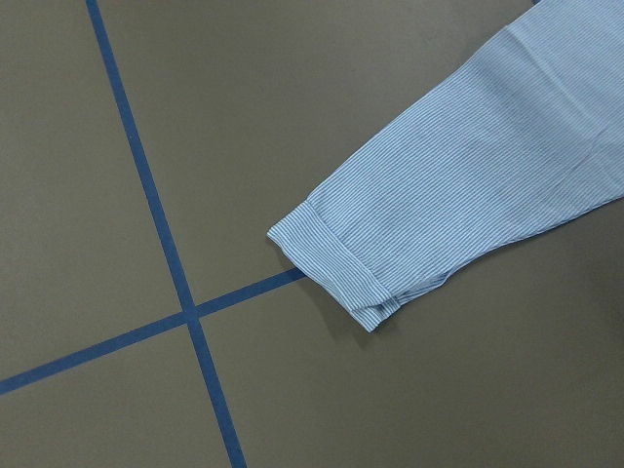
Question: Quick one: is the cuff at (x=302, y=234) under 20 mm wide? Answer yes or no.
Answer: no

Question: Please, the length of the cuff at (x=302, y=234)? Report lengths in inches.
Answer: Somewhere around 4.4 in.

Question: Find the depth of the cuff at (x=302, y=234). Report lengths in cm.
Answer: About 36.3 cm.

